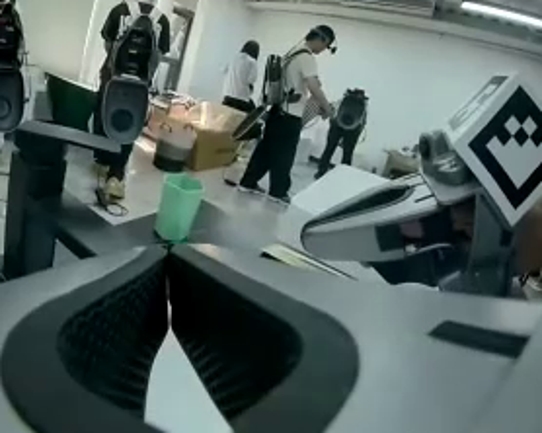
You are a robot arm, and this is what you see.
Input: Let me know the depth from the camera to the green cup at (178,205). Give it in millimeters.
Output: 432 mm.
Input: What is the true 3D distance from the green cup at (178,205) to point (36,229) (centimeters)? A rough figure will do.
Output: 23 cm.
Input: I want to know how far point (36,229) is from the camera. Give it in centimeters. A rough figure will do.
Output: 22 cm.
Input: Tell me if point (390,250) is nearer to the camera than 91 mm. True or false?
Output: False.
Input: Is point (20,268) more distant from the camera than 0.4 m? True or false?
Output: False.
